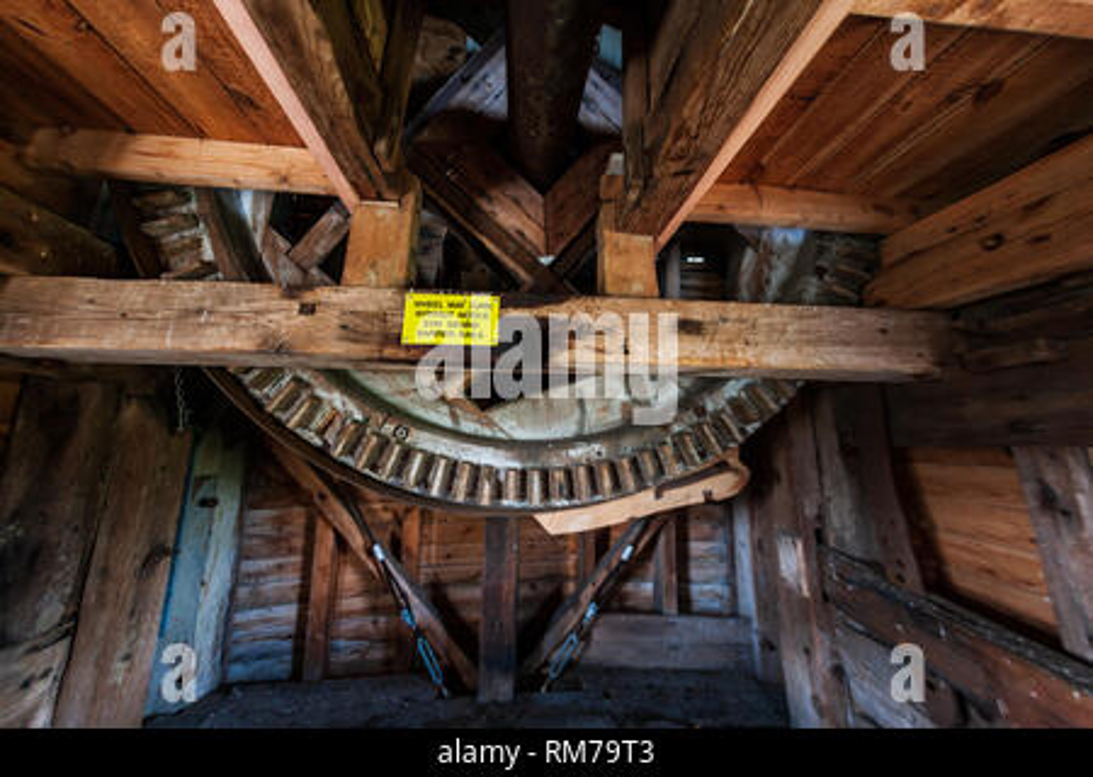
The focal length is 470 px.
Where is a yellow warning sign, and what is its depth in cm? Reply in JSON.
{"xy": [450, 319], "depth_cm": 140.4}
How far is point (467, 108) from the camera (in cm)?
225.1
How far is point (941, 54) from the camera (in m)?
1.267
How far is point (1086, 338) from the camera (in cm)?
139.8
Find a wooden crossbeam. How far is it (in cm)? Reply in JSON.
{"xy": [178, 161], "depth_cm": 155.6}
